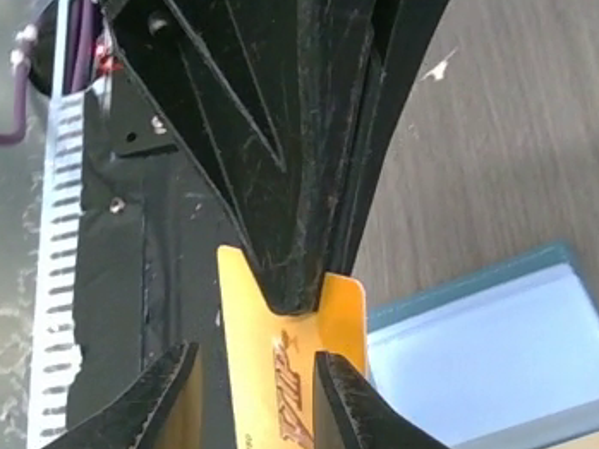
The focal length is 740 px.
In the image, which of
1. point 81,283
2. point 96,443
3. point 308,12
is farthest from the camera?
point 81,283

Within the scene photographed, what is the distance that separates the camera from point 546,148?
1.168 ft

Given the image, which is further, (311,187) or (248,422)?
(248,422)

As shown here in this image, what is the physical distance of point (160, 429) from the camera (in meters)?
0.097

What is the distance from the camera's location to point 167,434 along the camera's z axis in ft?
0.329

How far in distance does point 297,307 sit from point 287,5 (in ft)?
0.212

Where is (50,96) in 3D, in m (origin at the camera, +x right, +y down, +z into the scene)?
(-0.155, -0.079, 0.461)

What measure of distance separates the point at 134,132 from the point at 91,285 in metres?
0.091

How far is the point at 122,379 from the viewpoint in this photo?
1.209 ft

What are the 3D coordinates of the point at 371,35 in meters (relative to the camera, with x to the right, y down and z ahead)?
(0.013, -0.035, 0.143)

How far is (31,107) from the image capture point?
462 millimetres

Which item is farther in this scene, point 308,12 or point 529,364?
point 529,364

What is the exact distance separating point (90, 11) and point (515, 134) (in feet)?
0.921

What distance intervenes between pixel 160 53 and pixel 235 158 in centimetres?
3.0

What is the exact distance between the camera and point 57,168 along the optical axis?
434mm

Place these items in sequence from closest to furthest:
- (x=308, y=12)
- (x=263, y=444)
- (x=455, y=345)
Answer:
1. (x=308, y=12)
2. (x=263, y=444)
3. (x=455, y=345)

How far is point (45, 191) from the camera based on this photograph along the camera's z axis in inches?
16.96

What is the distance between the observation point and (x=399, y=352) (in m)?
0.325

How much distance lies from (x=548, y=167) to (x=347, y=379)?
0.262 meters

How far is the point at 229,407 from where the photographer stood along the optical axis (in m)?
0.350

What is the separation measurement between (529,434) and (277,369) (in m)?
0.154

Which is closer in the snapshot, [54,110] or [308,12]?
[308,12]

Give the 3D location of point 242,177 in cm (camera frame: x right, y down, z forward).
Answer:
(-1.3, -1.0, 17.0)
